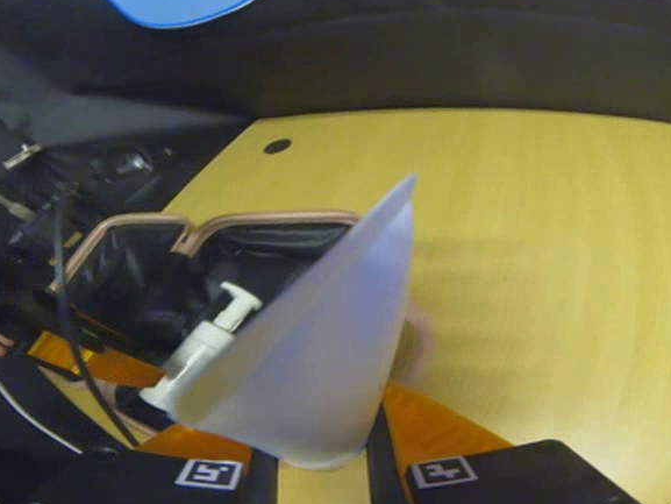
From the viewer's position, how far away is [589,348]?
0.755 feet

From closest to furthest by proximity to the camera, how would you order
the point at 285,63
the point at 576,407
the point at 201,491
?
the point at 201,491, the point at 576,407, the point at 285,63

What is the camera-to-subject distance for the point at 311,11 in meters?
0.394

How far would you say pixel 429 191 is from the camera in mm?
417

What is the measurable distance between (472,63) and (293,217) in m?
0.382

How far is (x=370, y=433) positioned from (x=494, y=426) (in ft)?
0.611

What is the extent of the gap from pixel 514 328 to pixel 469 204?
0.580 ft

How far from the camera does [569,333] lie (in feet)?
0.813

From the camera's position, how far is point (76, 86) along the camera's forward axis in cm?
47.4

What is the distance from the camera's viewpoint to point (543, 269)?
29.9 cm

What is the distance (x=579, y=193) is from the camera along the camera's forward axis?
13.37 inches

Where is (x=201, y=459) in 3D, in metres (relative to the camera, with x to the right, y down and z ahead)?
(-0.037, 0.067, 0.077)

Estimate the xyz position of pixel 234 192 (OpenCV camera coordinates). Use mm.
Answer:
(-168, -114, 567)

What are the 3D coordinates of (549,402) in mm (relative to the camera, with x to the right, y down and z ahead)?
(178, 135, 217)

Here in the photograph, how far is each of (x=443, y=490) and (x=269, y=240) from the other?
14.13 inches

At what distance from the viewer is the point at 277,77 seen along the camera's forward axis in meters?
0.549

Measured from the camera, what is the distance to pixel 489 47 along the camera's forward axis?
37.4 centimetres

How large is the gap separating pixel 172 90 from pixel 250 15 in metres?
0.248

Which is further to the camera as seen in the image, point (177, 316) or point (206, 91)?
point (206, 91)

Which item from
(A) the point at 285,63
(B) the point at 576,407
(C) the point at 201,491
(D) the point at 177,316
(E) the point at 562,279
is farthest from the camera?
(A) the point at 285,63

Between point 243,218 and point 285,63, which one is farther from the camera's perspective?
point 285,63

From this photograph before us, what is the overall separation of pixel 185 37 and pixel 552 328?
2.283ft

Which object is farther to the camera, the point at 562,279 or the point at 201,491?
the point at 562,279
